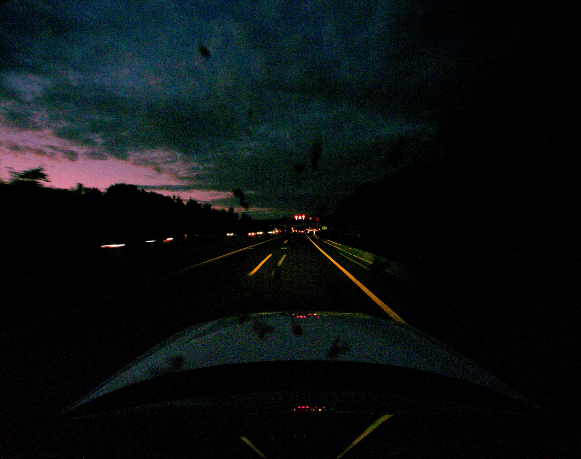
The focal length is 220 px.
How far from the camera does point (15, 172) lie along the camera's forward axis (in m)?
34.8

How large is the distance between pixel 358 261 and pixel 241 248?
11.1 metres

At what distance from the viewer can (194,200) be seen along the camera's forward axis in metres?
77.4

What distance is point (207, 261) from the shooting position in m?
10.9

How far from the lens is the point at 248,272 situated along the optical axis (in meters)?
7.97

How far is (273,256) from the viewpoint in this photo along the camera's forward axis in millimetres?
12838

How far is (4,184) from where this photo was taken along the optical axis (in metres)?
35.2

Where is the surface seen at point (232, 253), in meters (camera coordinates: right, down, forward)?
(-4.20, 1.68, 14.59)

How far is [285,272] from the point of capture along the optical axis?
304 inches

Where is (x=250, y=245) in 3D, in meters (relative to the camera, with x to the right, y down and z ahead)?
(-4.36, 1.72, 21.75)

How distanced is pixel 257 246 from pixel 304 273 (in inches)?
506

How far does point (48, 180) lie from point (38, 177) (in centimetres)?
195

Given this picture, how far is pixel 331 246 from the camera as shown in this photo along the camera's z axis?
18612mm

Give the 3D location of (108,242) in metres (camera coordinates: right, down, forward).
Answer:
(-31.48, 2.35, 36.82)

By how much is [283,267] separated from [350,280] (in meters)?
3.19

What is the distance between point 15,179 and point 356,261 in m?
54.7

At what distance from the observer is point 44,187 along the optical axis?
3546cm

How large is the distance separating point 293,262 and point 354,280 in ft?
13.2
